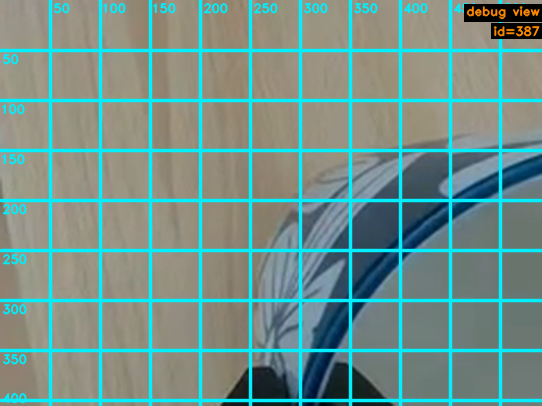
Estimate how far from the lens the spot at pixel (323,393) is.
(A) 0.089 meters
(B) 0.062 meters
A
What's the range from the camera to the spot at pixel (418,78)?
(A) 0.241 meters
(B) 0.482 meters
A
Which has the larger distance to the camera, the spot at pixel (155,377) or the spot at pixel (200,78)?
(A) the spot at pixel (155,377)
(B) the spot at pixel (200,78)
B
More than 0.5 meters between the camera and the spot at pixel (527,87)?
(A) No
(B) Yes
A
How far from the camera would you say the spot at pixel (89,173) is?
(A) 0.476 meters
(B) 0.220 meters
B
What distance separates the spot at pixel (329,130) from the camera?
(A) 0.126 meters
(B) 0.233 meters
B
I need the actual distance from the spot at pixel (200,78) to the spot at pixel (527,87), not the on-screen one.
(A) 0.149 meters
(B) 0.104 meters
B
